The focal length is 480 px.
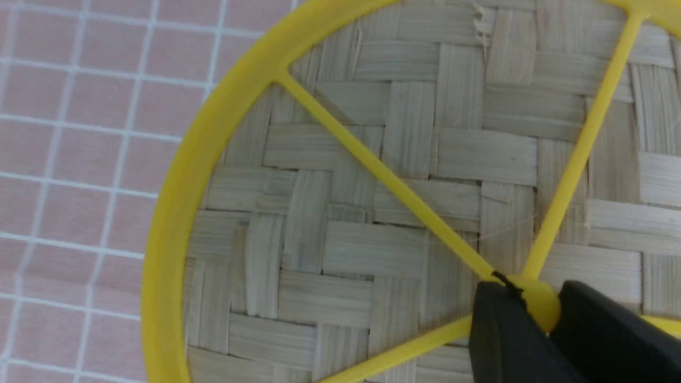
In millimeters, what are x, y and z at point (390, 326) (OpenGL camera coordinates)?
(13, -36, -133)

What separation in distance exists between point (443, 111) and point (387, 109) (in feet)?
0.054

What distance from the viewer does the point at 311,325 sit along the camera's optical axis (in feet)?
0.444

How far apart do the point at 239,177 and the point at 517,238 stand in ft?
0.272

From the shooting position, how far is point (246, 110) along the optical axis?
15.0 centimetres

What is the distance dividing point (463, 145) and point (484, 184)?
0.013 meters

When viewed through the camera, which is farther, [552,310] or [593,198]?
[593,198]

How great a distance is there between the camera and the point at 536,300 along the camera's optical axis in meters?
0.114

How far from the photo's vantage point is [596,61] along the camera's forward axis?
0.139 meters

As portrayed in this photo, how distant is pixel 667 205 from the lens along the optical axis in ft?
0.429

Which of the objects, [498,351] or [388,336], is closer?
[498,351]

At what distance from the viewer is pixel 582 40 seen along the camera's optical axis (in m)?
0.141

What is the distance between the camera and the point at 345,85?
0.147m

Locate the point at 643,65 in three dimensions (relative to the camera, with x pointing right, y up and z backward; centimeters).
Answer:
(8.6, 3.8, -13.8)

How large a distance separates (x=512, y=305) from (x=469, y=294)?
0.029 meters

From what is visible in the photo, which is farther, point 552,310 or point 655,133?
point 655,133

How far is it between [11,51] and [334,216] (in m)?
0.305

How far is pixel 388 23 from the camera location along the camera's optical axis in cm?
14.9

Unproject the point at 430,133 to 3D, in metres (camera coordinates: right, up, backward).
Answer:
(0.025, 0.019, -0.140)

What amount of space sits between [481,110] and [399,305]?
61mm

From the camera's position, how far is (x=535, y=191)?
5.24 inches
